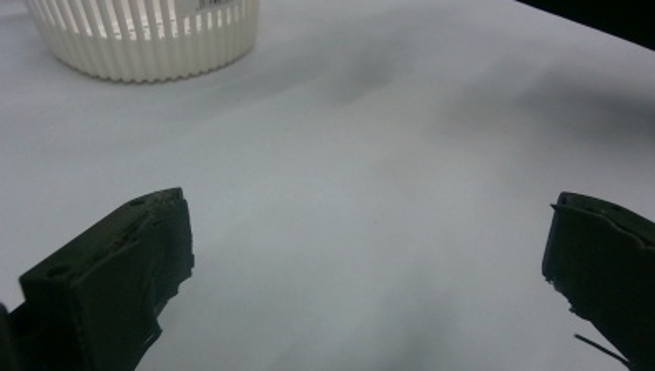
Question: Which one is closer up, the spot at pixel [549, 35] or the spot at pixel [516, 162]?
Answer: the spot at pixel [516, 162]

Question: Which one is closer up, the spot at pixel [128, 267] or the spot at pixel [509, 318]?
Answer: the spot at pixel [128, 267]

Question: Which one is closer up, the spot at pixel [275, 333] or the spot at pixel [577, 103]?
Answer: the spot at pixel [275, 333]

